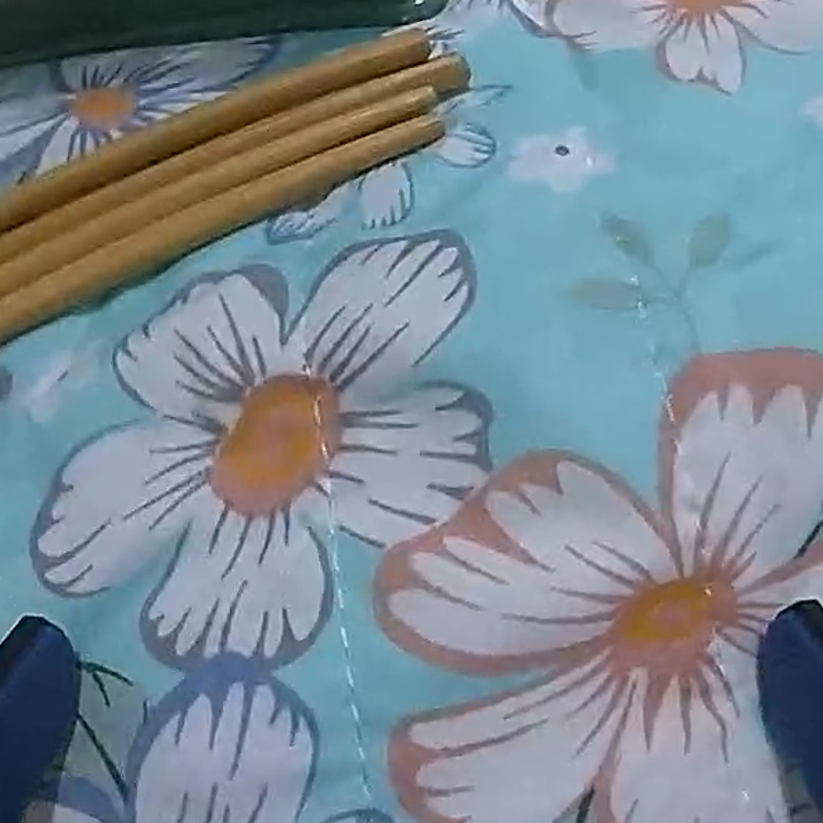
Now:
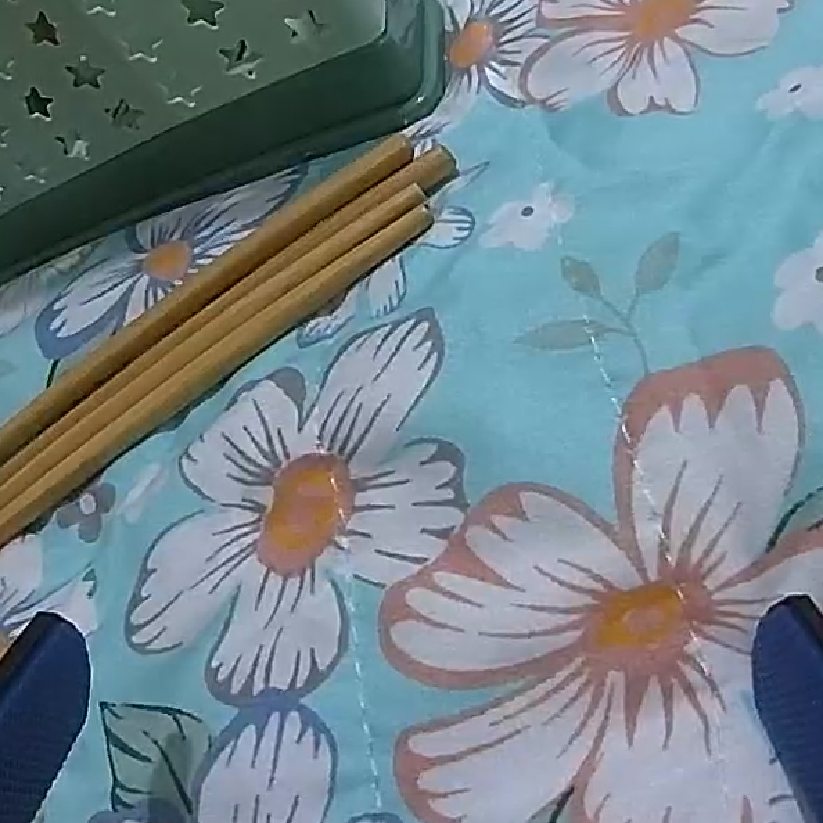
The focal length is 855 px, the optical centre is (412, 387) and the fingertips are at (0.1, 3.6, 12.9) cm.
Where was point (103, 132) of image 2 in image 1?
out of view
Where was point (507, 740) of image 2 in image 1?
[521, 735]
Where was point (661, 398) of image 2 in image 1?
[710, 383]
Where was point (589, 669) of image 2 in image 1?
[613, 664]
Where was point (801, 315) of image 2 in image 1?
out of view
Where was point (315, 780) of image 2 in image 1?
[289, 769]
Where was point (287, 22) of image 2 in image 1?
out of view
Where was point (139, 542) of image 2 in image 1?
[50, 448]
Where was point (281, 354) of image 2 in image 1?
[247, 247]
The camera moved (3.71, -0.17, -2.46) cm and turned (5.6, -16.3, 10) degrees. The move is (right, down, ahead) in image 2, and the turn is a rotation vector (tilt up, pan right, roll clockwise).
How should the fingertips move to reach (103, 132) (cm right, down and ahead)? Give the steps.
Same point in image 1: out of view, so can't triangulate
Depth ≈ 20.8 cm
Right of the camera ≈ -8.2 cm
Down from the camera ≈ -6.7 cm
From the fingertips = (right, down, depth) - fingertips = (-8.2, -6.7, 20.8) - (0.1, 3.6, 12.9) = (-8.3, -10.3, 7.9) cm
Between the fingers? no
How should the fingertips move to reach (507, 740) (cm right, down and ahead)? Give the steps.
Same point in image 1: (521, 735)
Lens distortion: large, but it mostly cancels out here
Without the rotation = (521, 735) rotated by (-5.6, 16.3, -10) degrees = (875, 825)
Disparity in x = 875 - 507 = 368 px
Pixels from centre = 875 - 412 = 463 px
Depth = (focal length × move right - pixels from centre × move ahead) / disparity = (855 × 3.71 - 463 × (-2.46)) / 368 = (3172.05 - (-1138.98)) / 368 = 4311.03 / 368 = 11.7 cm
Right of the camera ≈ 1.4 cm
Down from the camera ≈ 5.2 cm
From the fingertips = (right, down, depth) - fingertips = (1.4, 5.2, 11.7) - (0.1, 3.6, 12.9) = (1.3, 1.6, -1.2) cm
Between the fingers? maybe
